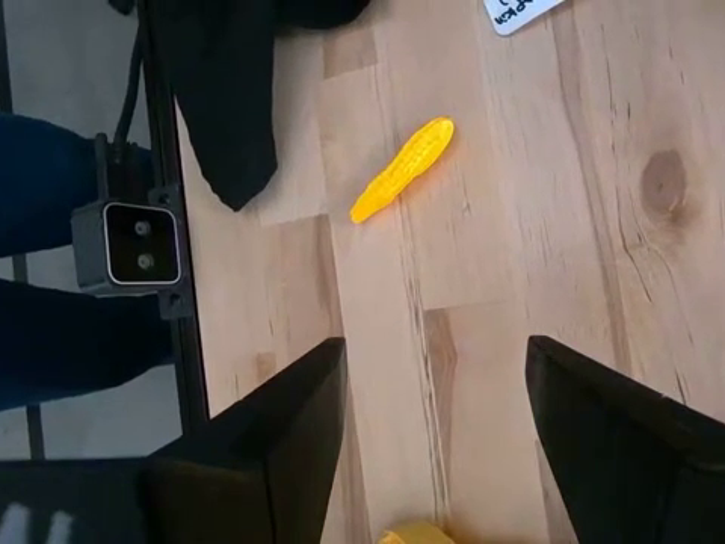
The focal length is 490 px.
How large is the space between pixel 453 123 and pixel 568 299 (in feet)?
0.32

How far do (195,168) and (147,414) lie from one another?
114.9cm

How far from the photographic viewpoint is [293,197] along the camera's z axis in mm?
267

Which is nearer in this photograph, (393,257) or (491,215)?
(491,215)

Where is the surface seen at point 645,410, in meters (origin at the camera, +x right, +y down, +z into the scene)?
(0.040, 0.020, 0.067)

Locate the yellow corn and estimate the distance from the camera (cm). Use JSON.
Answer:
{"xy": [402, 171], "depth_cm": 22.8}

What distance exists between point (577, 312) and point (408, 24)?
159mm

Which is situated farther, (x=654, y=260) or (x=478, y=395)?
(x=478, y=395)

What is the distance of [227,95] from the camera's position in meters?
0.26

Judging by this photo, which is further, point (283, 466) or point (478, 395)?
point (478, 395)

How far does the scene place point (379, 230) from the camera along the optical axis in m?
0.24

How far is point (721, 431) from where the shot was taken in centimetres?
6.1

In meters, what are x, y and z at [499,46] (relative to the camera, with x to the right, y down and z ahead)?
(0.063, -0.104, 0.220)

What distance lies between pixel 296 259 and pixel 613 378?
203 mm

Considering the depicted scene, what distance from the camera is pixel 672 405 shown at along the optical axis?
0.226 feet

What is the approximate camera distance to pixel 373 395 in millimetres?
246

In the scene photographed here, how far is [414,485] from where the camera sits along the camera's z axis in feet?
0.78

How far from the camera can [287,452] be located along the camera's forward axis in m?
0.07
